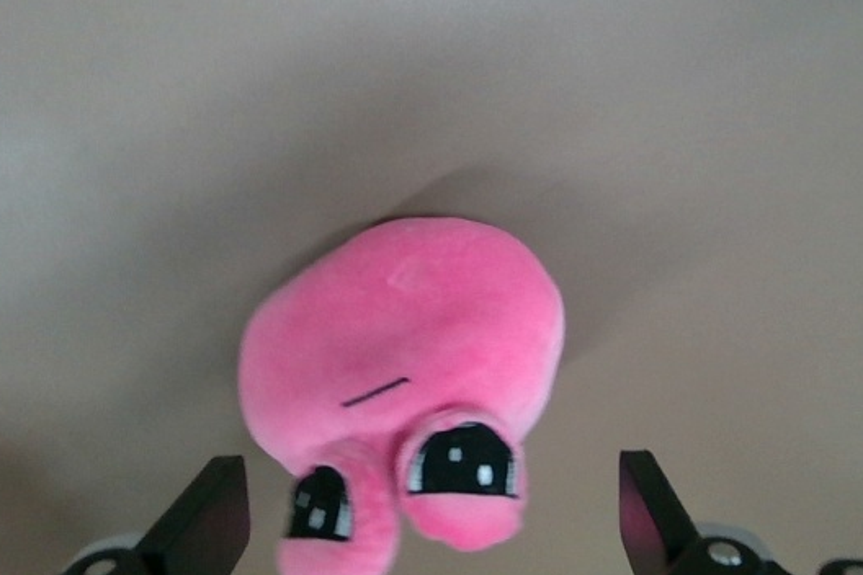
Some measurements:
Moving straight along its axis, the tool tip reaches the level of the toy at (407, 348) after 14 cm.
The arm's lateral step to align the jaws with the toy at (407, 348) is 2 cm left.
